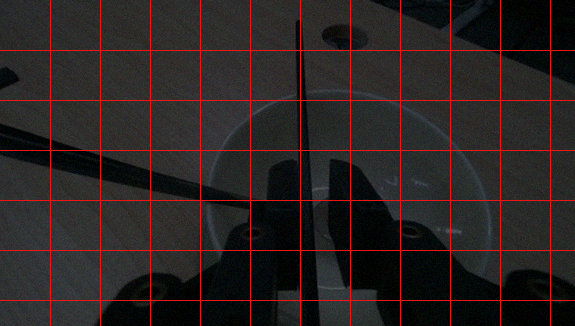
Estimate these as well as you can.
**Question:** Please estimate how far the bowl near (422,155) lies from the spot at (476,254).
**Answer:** 5.8 centimetres

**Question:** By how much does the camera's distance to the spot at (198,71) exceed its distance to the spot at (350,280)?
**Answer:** 20.1 centimetres

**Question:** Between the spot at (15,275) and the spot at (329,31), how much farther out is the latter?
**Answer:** 15.8 centimetres

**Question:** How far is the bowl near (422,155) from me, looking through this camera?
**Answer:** 15.7 centimetres

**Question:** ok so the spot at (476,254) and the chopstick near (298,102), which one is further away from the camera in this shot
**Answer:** the chopstick near (298,102)

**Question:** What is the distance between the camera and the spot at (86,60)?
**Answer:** 28.7 centimetres

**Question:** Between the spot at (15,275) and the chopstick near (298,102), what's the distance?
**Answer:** 19.2 centimetres

